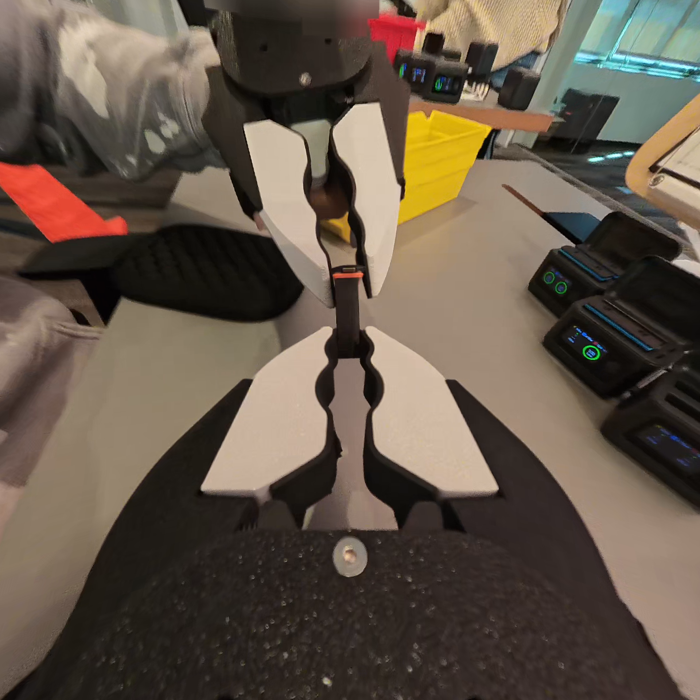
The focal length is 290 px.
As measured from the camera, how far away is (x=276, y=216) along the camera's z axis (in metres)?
0.138

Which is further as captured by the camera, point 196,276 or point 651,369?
point 196,276

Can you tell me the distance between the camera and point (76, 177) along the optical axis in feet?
6.236

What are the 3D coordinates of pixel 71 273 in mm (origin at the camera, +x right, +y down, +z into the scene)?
(-363, -99, 382)

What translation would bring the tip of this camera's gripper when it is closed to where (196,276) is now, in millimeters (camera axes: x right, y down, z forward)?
(-144, -60, 132)

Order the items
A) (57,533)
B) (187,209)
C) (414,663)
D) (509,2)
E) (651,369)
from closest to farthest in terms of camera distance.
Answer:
1. (414,663)
2. (57,533)
3. (651,369)
4. (187,209)
5. (509,2)

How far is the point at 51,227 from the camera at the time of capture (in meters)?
1.149

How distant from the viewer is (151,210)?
173.0 centimetres

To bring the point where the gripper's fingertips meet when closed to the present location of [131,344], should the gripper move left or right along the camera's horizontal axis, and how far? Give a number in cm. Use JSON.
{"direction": "left", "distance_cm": 18.0}

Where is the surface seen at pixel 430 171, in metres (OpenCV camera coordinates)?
(0.107, -0.238, 0.392)

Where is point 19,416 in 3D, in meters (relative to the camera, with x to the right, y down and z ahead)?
(-0.226, 0.045, 0.200)

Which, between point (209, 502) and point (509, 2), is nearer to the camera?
point (209, 502)

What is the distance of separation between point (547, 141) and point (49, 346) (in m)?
5.131

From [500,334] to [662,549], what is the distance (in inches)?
7.16

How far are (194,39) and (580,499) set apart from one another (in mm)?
405

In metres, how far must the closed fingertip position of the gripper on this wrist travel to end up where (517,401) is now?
0.173

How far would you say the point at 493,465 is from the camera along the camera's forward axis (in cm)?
6.8

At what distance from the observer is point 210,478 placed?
2.58 inches

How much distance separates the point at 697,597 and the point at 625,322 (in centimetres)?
17.5

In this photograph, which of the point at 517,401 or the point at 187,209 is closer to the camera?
the point at 517,401

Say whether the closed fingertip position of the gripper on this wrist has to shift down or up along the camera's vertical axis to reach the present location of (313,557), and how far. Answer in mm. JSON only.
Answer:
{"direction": "down", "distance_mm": 43}

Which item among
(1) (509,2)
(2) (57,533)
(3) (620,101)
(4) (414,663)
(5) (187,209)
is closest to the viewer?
(4) (414,663)

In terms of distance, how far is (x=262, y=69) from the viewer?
136 mm

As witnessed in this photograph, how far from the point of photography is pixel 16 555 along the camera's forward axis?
0.148 metres

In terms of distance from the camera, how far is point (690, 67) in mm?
3565

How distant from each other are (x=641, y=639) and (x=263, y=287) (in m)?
0.283

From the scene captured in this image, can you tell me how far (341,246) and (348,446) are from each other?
0.262 metres
